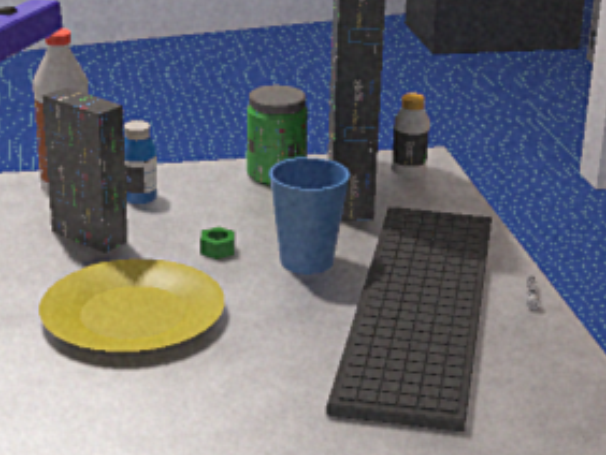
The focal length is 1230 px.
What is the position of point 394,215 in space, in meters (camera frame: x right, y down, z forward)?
(0.111, -0.014, 1.496)

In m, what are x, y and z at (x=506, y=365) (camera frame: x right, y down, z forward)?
(0.205, 0.140, 1.233)

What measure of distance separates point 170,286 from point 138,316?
2.58 inches

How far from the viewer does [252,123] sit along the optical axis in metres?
1.57

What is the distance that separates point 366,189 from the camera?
1.50m

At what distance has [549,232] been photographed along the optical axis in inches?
113.98

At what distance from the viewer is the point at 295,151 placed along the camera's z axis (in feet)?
5.20

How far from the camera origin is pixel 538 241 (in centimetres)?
285.4

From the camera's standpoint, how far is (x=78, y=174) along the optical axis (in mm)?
1410

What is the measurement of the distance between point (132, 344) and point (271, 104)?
1.427 feet

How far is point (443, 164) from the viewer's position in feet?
5.52

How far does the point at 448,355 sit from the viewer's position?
1224 millimetres

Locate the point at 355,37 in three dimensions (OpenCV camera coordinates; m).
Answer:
(0.061, -0.220, 1.415)

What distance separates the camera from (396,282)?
53.09 inches
